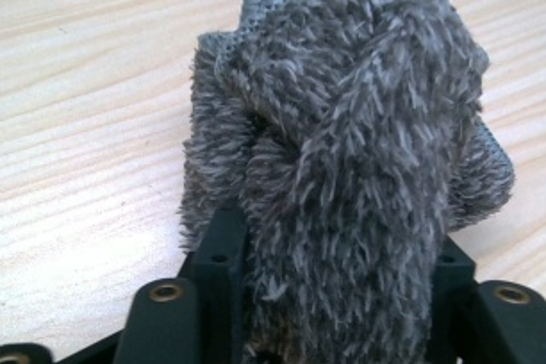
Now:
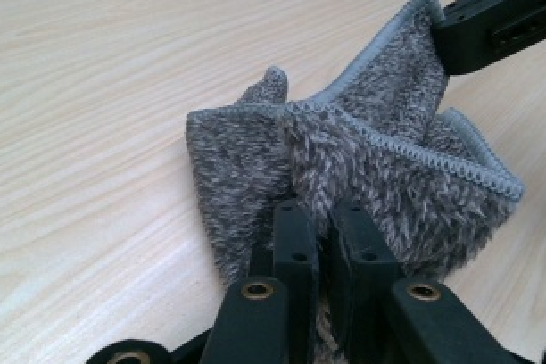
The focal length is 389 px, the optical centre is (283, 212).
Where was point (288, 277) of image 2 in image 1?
on the gripper
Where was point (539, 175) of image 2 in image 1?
out of view
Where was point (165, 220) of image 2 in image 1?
out of view
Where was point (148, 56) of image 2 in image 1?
out of view
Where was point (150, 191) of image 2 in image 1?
out of view
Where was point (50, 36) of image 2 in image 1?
out of view
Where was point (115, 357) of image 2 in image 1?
on the gripper
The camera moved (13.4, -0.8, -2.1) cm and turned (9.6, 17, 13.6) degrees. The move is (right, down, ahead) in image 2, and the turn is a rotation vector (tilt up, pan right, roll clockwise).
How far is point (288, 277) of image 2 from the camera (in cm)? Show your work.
In image 1: it moves with the camera, so can't triangulate
Depth by eye ~ 7.9 cm
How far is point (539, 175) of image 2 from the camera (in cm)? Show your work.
In image 1: out of view, so can't triangulate
Depth by eye ~ 25.9 cm
